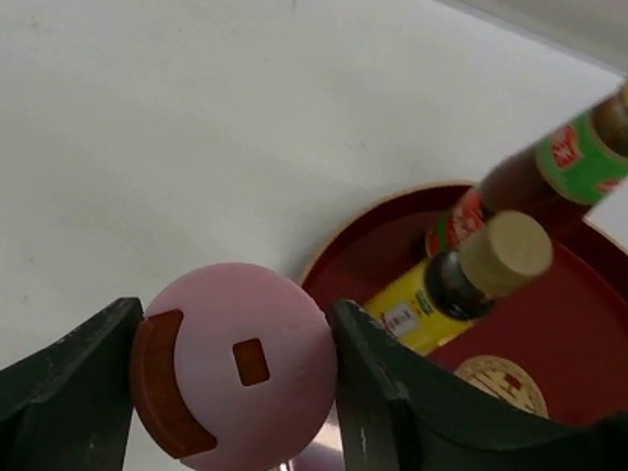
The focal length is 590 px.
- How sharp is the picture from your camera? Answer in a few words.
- Rather soft and slightly blurry.
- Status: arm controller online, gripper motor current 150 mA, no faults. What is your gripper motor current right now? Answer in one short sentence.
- My gripper motor current is 150 mA.
- how far is it the spot at (250, 406) to pixel (3, 197)
Use millimetres.
- The spot at (250, 406) and pixel (3, 197) sit about 289 mm from each other.
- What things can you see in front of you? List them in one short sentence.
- I can see a pink round object between my dark gripper fingers, two labelled bottles, a round dark red tray and a white surface.
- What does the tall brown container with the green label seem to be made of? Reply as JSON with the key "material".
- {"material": "glass"}
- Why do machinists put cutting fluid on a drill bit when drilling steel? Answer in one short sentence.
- It cools and lubricates the bit so that it cuts more cleanly and lasts longer.
- I want the one farther from the camera, the spot at (250, 406) or pixel (507, 315).
- Ranking the spot at (250, 406) and pixel (507, 315) by depth, the farther comes out as pixel (507, 315).
